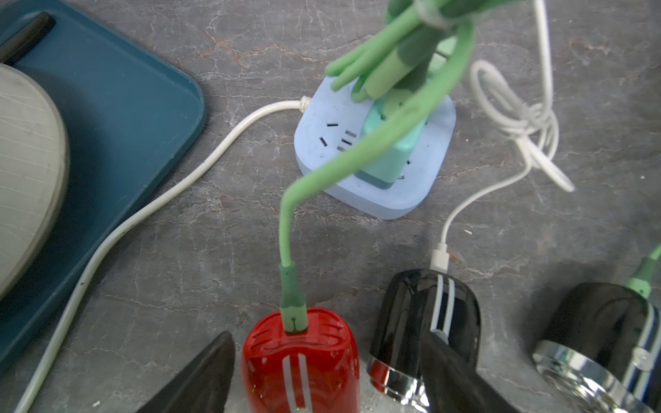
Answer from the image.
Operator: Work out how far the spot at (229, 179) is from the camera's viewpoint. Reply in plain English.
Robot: The spot at (229, 179) sits about 17.8 centimeters away.
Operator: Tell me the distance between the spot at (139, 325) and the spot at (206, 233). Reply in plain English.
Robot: About 6.7 centimeters.
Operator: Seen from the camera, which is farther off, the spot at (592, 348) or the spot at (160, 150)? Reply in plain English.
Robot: The spot at (160, 150) is farther.
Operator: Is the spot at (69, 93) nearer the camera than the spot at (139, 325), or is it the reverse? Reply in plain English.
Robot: That's the spot at (139, 325).
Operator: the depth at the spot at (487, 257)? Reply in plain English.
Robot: It's roughly 16.5 centimeters from the lens.
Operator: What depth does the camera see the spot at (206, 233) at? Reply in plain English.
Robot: Looks like 16.7 centimeters.
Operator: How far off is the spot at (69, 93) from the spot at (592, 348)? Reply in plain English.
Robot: They're about 40.0 centimeters apart.
